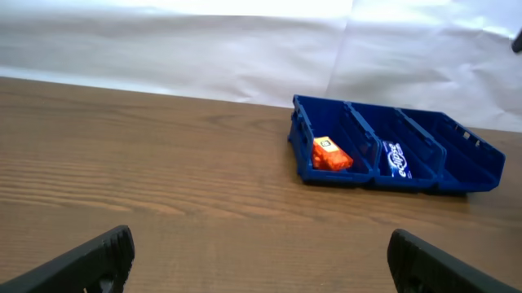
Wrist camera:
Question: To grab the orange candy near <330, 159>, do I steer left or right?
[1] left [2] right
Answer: 2

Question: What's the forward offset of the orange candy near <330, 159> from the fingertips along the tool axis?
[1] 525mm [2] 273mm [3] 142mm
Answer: 2

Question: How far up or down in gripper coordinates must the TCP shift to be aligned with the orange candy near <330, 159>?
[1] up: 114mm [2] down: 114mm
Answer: 2

